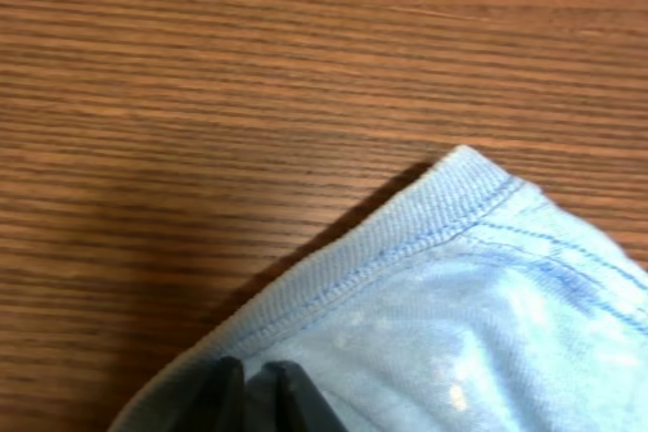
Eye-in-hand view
(1) Along the approach direction, how far is the blue cloth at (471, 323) past the fingertips?
Solution: about 0.8 centimeters
(2) wrist view, how much up or down to line the jaws with the blue cloth?
Solution: 1.0 centimeters up
(3) Exercise: find the lateral displacement from the fingertips to the blue cloth.
Solution: 5.0 centimeters to the right
